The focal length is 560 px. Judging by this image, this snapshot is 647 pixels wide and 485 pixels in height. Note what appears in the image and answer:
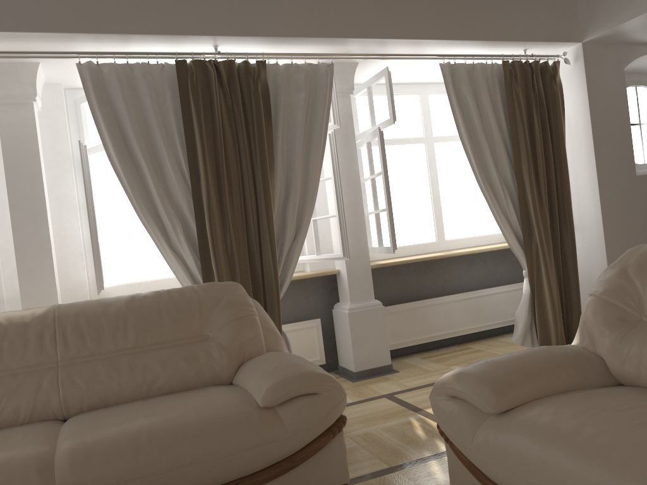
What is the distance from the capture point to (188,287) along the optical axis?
2.80m

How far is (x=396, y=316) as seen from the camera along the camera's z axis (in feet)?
14.8

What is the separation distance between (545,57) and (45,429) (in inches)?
162

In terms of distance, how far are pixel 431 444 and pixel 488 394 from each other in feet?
3.47

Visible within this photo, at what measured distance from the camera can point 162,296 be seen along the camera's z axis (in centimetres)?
268

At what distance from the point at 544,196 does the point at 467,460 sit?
2.91 meters

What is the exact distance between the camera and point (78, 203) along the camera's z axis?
391 cm

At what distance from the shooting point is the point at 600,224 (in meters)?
4.33

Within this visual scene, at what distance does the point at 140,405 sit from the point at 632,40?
4435mm

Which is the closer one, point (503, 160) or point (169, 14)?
point (169, 14)

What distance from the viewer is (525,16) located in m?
4.10

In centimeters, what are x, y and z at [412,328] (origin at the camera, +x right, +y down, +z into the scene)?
(72, 70, 457)

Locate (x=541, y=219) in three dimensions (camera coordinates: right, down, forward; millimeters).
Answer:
(1628, -172, 4179)

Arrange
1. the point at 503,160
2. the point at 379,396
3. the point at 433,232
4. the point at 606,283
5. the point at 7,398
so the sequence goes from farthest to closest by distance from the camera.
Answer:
the point at 433,232, the point at 503,160, the point at 379,396, the point at 7,398, the point at 606,283

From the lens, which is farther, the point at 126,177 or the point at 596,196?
the point at 596,196

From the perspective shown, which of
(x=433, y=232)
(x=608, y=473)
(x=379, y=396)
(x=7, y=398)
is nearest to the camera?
(x=608, y=473)

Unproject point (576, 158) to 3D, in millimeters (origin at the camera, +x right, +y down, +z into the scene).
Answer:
(2018, -673, 4469)

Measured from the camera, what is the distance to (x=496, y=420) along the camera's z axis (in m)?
1.74

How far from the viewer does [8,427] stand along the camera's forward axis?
2.25 m

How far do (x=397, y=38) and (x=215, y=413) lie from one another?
2.72 metres

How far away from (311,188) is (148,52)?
1262 mm

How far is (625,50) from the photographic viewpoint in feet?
14.6

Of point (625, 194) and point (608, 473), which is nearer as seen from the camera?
point (608, 473)
